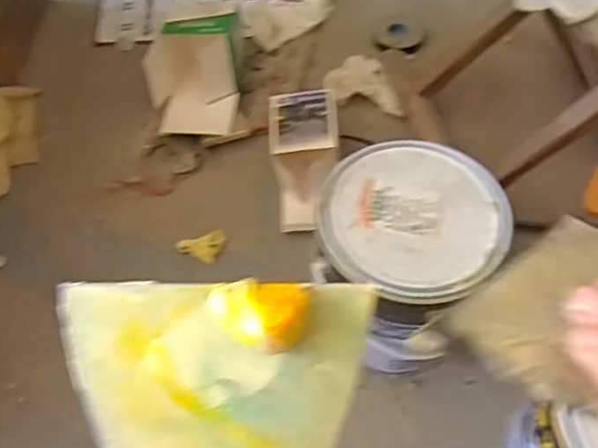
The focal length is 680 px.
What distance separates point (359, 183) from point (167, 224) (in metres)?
0.254

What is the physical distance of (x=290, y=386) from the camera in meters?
0.259

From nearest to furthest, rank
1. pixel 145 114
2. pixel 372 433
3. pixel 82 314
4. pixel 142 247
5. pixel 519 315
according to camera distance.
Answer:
pixel 519 315 → pixel 82 314 → pixel 372 433 → pixel 142 247 → pixel 145 114

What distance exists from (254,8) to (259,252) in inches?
14.91

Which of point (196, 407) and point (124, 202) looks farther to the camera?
point (124, 202)

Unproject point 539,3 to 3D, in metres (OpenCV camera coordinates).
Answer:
(0.171, -0.158, 0.503)

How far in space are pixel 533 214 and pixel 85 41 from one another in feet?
2.003

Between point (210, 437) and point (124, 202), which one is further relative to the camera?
point (124, 202)

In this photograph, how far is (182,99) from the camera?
816mm

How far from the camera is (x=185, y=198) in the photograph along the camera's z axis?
76.7 centimetres

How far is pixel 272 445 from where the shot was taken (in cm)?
25.9

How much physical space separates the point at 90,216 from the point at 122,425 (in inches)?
20.53

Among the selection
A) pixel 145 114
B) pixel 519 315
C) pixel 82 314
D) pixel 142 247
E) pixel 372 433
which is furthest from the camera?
pixel 145 114

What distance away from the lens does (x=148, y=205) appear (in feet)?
2.497

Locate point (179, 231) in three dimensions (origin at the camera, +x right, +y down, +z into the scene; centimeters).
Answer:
(-13.2, 0.8, 74.2)

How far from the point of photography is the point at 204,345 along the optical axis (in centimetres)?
26.2

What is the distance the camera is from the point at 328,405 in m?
0.259

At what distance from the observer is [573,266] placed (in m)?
0.276

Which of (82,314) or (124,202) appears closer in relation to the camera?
(82,314)

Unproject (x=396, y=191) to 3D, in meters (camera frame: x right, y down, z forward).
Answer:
(0.081, -0.028, 0.586)

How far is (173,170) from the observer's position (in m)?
0.789

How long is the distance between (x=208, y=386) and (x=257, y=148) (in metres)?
0.556

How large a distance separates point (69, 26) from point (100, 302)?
75.5cm
